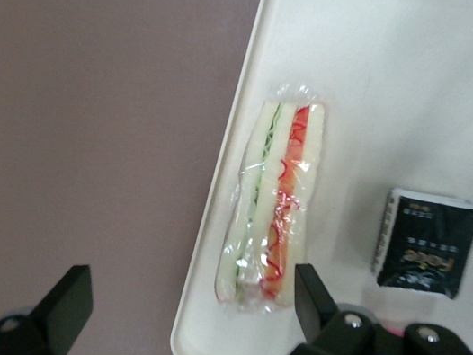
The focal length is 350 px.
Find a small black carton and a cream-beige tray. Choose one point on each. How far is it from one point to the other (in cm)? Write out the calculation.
Small black carton: pixel (425, 243), depth ≈ 24.3 cm
Cream-beige tray: pixel (348, 40), depth ≈ 25.0 cm
Offset in the image plane ≈ 15.4 cm
Depth offset = 25.0 - 24.3 = 0.7 cm
Straight-line distance = √(offset in the image plane² + depth offset²) = √(15.4² + 0.7²) = 15.4 cm
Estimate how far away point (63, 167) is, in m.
0.328
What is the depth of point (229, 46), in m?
0.272
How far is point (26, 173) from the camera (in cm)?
33.9
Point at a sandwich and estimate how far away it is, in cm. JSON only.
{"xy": [272, 202], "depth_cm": 22.2}
